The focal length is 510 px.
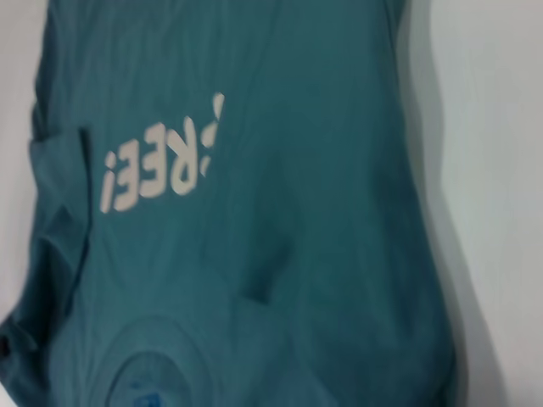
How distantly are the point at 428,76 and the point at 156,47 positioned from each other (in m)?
0.246

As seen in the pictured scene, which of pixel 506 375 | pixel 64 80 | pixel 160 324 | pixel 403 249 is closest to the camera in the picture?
pixel 506 375

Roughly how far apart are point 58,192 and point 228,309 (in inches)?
10.60

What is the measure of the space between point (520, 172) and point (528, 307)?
0.048 metres

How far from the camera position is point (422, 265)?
0.684 feet

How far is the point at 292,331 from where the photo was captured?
24.8cm

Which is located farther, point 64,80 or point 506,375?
point 64,80

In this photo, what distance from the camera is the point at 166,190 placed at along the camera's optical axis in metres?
0.359

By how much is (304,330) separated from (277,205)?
6.5 cm

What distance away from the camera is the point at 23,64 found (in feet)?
2.211

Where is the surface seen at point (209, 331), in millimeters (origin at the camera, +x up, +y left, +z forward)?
(-72, 39, 299)

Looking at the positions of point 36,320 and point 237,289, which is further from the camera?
point 36,320

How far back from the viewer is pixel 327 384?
0.227 m

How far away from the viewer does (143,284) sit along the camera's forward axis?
1.189 feet

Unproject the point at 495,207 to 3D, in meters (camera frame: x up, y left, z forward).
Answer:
(0.000, -0.081, 0.193)

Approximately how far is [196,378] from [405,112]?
192 millimetres

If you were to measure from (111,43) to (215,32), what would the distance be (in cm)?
16.5

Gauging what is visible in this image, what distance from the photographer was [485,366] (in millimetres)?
188

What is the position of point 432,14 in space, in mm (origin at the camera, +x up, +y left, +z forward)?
(82, -67, 223)

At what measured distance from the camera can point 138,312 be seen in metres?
0.362

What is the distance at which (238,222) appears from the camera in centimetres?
28.9

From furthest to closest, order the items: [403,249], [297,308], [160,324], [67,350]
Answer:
[67,350] → [160,324] → [297,308] → [403,249]

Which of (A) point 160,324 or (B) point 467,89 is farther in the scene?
(A) point 160,324
